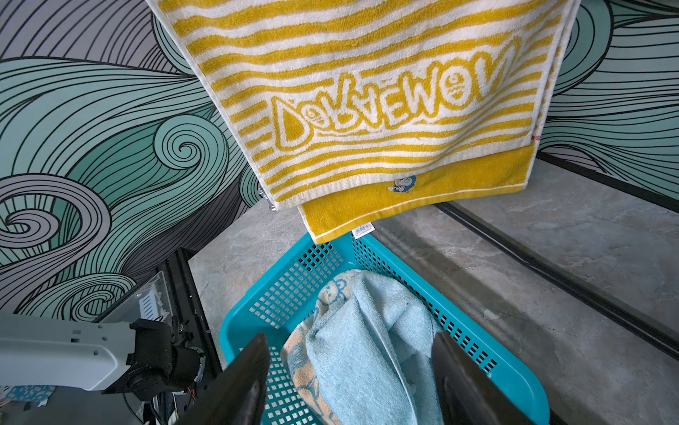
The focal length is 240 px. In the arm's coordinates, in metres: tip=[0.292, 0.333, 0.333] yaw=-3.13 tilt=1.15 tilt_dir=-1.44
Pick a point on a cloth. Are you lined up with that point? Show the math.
Cloth: at (364, 92)
Spot straight below the gripper: (400, 390)
Offset right in the picture ~ 0.012 m (as if seen from straight overhead; perspective puts the point's pixel left of the landing spot)
Offset up in the picture ~ 0.224 m
Picture right, in the arm's axes = (cos(yaw), sin(yaw)) = (cos(-3.13), sin(-3.13)) = (-1.000, -0.012)
Picture up, in the arm's axes = (-sin(yaw), cos(yaw)) = (0.012, -1.000)
Move = offset right * picture right + offset up * picture up = 0.012 * (-1.000, -0.012) + 0.224 * (0.012, -1.000) = (-0.009, -0.224) m
Target = tip + move = (0.292, 0.333) + (-0.009, -0.224) = (0.283, 0.109) m
Length of the move = sqrt((-0.009)**2 + (-0.224)**2) = 0.224 m
Lined up (within 0.02 m)? 0.224 >= 0.02, so no
